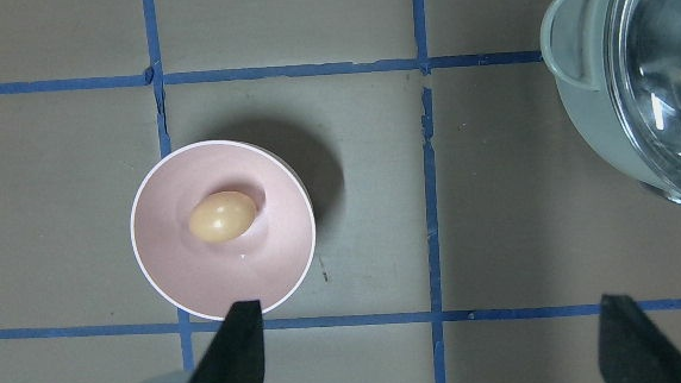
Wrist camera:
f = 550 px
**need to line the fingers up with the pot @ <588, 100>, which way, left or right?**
right

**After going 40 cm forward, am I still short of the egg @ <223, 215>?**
nope

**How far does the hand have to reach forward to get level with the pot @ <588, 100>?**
roughly 24.5 cm

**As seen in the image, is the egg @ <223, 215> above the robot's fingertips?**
yep

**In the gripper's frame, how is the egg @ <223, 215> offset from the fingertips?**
left 15.2 cm; down 6.3 cm; forward 30.3 cm

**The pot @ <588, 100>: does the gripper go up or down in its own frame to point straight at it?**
up

